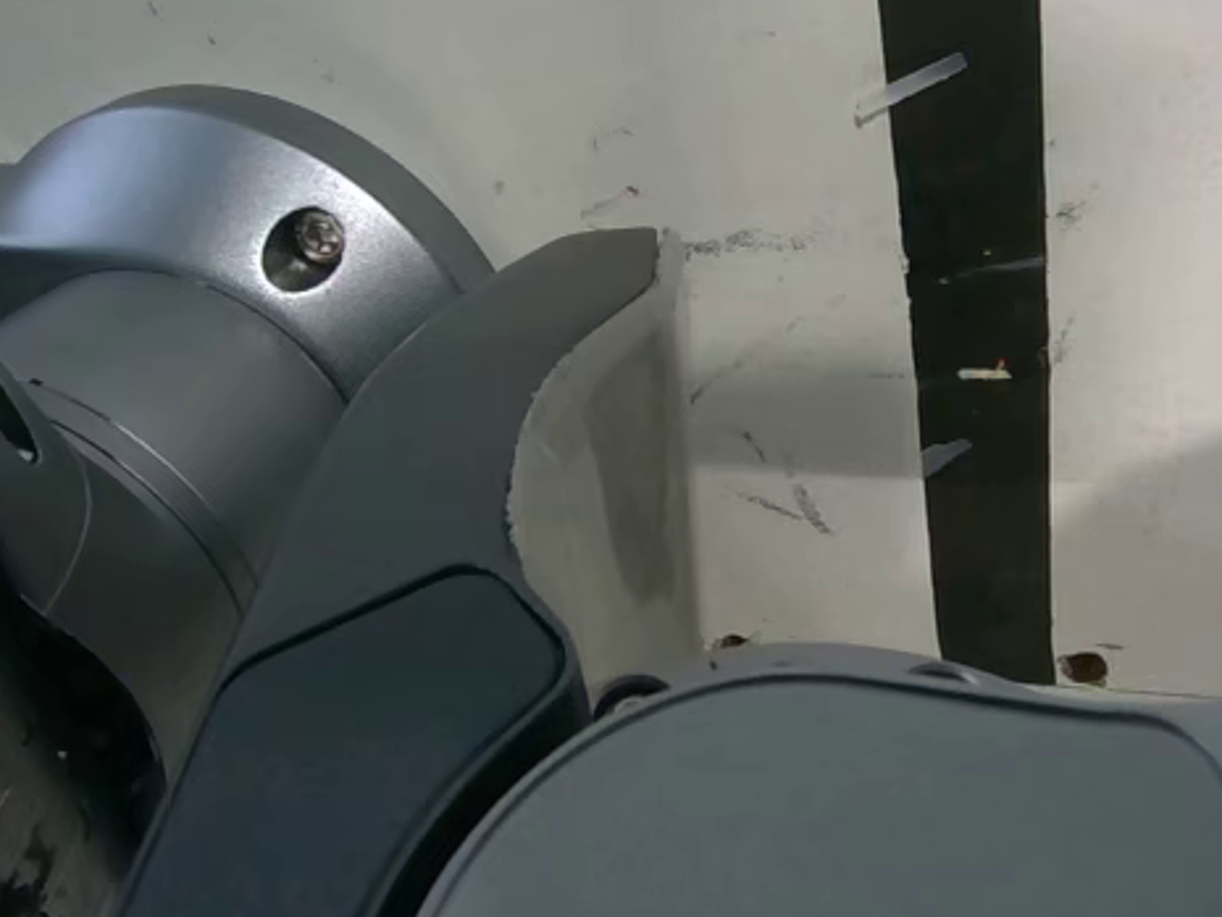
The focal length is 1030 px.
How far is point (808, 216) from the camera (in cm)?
15.4
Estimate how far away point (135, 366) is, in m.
0.15
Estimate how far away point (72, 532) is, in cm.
11.7
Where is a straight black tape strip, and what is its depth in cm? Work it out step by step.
Pixel: (973, 235)
Opposite edges: (903, 233), (1044, 229)
Span in the image = √((1044 − 903)² + (233 − 229)²) = 141 px
Actual span ≈ 2.0 cm
Depth = focal length × actual span ÷ span in the image = 1030 × 2.0 ÷ 141 = 14.6 cm
